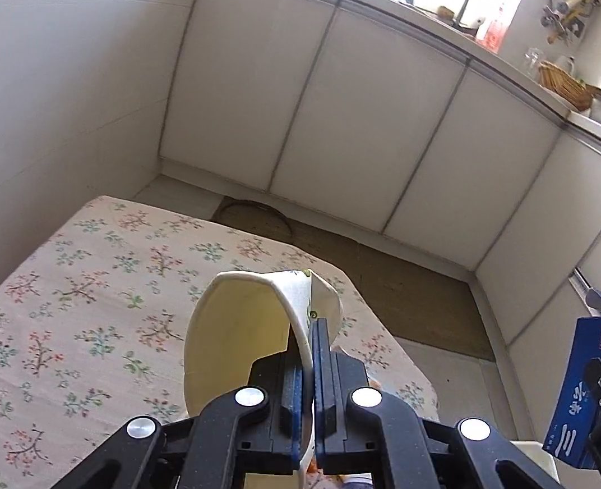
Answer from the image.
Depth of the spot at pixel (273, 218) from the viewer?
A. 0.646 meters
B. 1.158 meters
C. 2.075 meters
B.
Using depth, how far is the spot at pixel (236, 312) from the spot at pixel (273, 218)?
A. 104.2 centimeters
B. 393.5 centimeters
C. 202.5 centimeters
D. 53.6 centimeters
A.
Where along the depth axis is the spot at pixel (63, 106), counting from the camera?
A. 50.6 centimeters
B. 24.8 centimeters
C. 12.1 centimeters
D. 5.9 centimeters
A.
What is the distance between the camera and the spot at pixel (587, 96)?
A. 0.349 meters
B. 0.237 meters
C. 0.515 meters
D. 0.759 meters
D.
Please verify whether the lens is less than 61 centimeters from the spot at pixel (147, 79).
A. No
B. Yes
A.
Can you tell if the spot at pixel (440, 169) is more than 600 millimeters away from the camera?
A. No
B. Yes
B.
